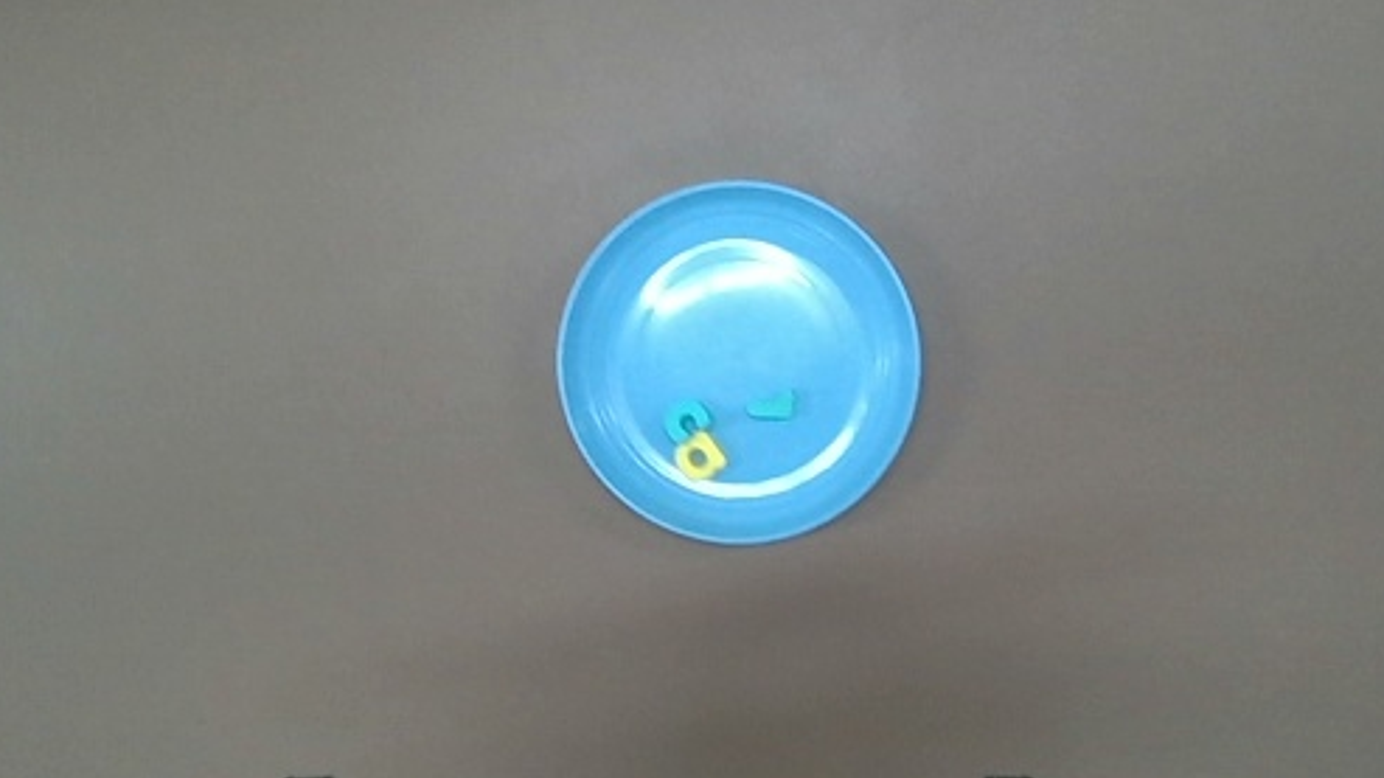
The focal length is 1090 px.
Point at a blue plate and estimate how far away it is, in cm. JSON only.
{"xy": [739, 307], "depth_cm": 61.1}
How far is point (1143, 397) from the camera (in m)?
0.61
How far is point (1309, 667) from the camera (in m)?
0.61
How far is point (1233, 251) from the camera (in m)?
0.60
